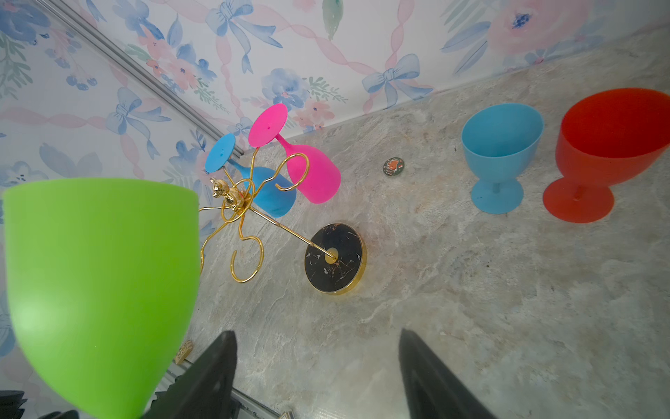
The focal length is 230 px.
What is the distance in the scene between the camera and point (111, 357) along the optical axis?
10.9cm

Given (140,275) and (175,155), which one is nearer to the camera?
(140,275)

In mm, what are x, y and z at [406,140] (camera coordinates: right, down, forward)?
(215, -161, 583)

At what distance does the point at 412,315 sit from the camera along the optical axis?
0.422m

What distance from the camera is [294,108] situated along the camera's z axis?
756mm

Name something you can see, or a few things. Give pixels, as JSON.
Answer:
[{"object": "gold wire wine glass rack", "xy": [335, 259]}]

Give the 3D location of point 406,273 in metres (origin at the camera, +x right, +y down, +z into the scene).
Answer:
(0.168, 0.115, 0.457)

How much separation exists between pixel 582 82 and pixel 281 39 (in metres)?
0.621

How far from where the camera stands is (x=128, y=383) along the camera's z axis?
114mm

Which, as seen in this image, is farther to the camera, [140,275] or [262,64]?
[262,64]

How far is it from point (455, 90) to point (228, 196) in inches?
22.53

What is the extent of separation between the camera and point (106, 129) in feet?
2.213

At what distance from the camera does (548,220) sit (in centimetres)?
37.4

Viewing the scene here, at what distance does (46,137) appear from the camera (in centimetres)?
57.4

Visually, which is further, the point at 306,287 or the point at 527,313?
the point at 306,287

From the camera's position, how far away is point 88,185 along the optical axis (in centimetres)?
10.5

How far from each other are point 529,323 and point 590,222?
168 millimetres

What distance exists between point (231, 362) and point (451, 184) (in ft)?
1.653
